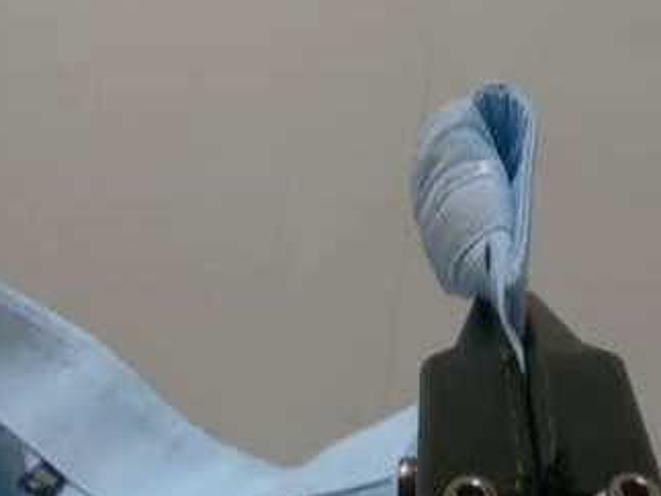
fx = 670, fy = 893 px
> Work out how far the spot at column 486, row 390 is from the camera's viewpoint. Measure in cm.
10.8 cm
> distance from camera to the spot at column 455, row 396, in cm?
10.9 cm
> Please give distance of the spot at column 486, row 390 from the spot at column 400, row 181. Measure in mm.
502 mm
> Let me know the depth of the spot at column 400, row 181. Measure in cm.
60.5 cm
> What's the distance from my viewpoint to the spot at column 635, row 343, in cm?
50.7 cm
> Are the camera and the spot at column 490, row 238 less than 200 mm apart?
Yep
